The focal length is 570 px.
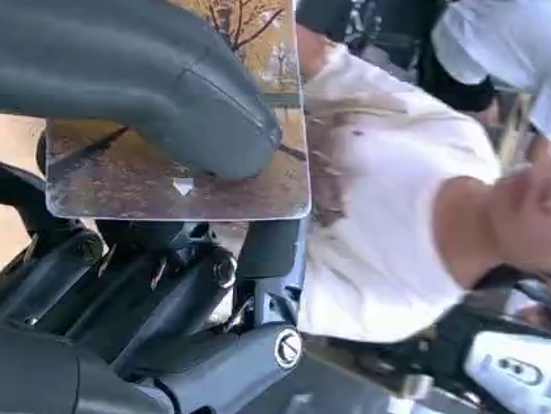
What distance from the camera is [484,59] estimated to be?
6.726ft

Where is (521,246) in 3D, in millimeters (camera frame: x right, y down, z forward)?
(284, 47, 661)

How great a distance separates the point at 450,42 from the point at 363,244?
5.241 ft

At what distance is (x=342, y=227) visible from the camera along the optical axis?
735 millimetres

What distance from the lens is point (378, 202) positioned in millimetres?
746

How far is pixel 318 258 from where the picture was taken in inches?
27.59

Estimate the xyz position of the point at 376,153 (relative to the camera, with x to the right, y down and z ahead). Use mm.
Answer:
(135, -71, 769)

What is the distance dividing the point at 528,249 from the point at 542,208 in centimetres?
5.0

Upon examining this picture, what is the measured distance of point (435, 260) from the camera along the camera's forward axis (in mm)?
728

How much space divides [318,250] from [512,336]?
4.312 ft

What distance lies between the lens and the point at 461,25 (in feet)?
6.786

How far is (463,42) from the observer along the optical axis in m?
2.066

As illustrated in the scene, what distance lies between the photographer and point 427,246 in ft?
2.397

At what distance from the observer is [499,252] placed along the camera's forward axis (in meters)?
0.691

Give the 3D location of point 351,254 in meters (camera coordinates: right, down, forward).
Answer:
(0.095, 0.061, 0.715)
